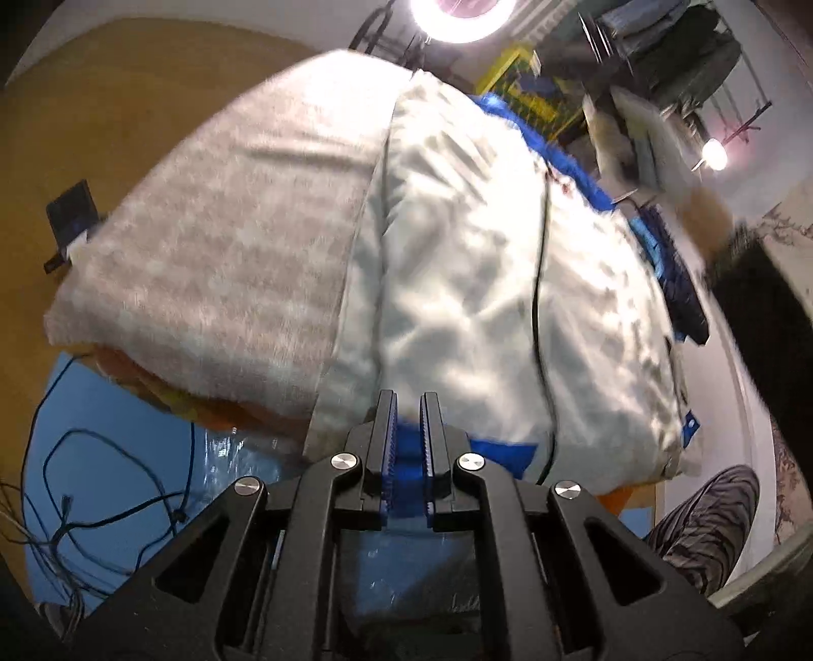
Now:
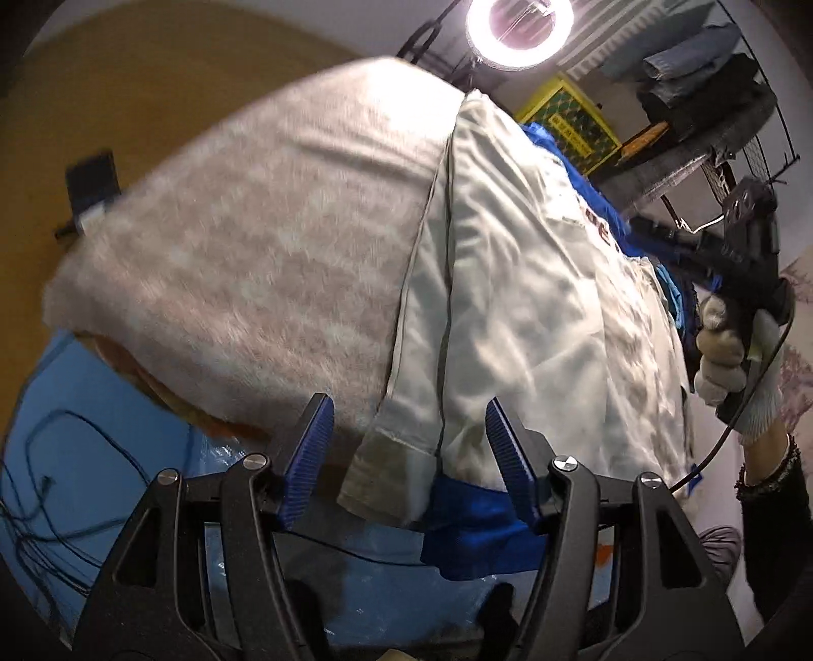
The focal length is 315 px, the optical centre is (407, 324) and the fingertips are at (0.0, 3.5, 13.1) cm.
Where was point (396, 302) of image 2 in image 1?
[342, 275]
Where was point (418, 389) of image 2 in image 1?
[362, 345]
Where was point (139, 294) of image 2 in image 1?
[126, 301]
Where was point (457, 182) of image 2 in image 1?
[390, 159]
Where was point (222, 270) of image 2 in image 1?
[192, 270]
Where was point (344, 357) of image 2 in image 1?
[299, 327]
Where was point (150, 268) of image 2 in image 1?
[133, 278]
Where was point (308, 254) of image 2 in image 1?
[263, 246]
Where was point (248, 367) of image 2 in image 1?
[218, 345]
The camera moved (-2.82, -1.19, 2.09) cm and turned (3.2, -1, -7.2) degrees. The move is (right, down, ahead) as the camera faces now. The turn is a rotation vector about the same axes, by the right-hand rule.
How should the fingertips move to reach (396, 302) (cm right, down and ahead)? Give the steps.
Same point in image 1: (342, 275)
Lens distortion: small
Corrected for the turn = (342, 275) rotated by (-3.2, 1, 7.2) degrees = (354, 286)
Disparity in x = 354 − 396 = -42 px
Pixels from centre = 354 − 407 = -53 px
Depth = (focal length × move right − pixels from centre × move ahead) ÷ disparity = (315 × (-2.82) − (-53) × 2.09) ÷ (-42) = (-888.3 − (-110.77)) ÷ (-42) = -777.53 ÷ (-42) = 18.5 cm
Right of the camera = (x − centre x) × depth ÷ focal length = (396 − 407) × 18.5 ÷ 315 = -0.6 cm
Down from the camera = (y − centre y) × depth ÷ focal length = (302 − 324) × 18.5 ÷ 315 = -1.3 cm
From the fingertips = (right, down, depth) − fingertips = (-0.6, -1.3, 18.5) − (0.0, 3.5, 13.1) = (-0.6, -4.8, 5.4) cm
Is that point where the fingertips would close? no
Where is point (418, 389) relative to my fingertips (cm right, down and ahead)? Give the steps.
Same point in image 1: (362, 345)
Lens distortion: small
Corrected for the turn = (362, 345) rotated by (-3.2, 1, 7.2) degrees = (364, 357)
Disparity in x = 364 − 418 = -54 px
Pixels from centre = 364 − 407 = -43 px
Depth = (focal length × move right − pixels from centre × move ahead) ÷ disparity = (315 × (-2.82) − (-43) × 2.09) ÷ (-54) = (-888.3 − (-89.87)) ÷ (-54) = -798.43 ÷ (-54) = 14.8 cm
Right of the camera = (x − centre x) × depth ÷ focal length = (418 − 407) × 14.8 ÷ 315 = 0.5 cm
Down from the camera = (y − centre y) × depth ÷ focal length = (389 − 324) × 14.8 ÷ 315 = 3.1 cm
From the fingertips = (right, down, depth) − fingertips = (0.5, 3.1, 14.8) − (0.0, 3.5, 13.1) = (0.5, -0.4, 1.7) cm
Is that point where the fingertips would close? no
